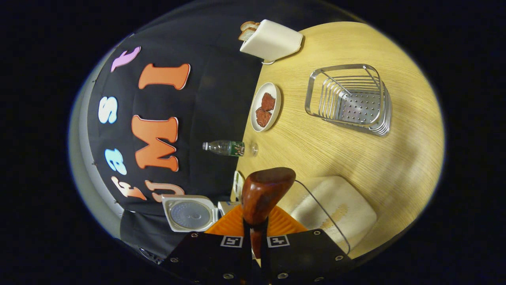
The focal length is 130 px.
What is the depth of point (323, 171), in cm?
23.0
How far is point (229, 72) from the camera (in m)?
0.538
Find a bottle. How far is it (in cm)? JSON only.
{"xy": [223, 147], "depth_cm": 45.4}
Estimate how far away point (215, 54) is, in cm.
46.6
